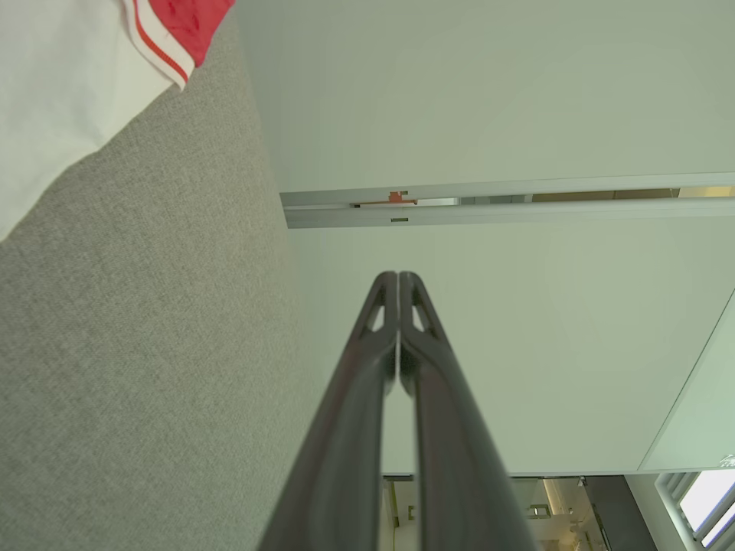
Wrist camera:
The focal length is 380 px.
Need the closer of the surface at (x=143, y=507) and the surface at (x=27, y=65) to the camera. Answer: The surface at (x=27, y=65)
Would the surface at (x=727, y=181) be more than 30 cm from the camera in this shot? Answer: Yes
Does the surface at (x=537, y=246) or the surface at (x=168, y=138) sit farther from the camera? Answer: The surface at (x=537, y=246)
